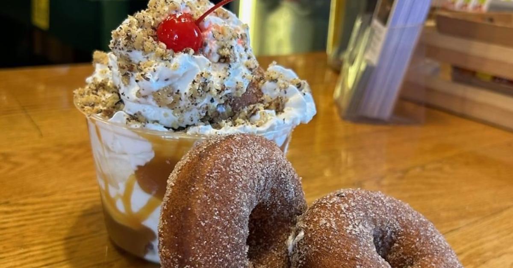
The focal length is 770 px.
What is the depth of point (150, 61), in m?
0.40
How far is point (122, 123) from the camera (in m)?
0.40
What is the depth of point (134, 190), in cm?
41.3
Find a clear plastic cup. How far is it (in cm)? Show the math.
Position in the image: (141, 177)
Opposite edges: (104, 212), (290, 126)
Span in pixels = sqrt((290 - 104)^2 + (212 - 126)^2) = 205 px
Real span: about 11.0 cm
Depth = focal length * real span / span in pixels = 770 * 11.0 / 205 = 41.3 cm
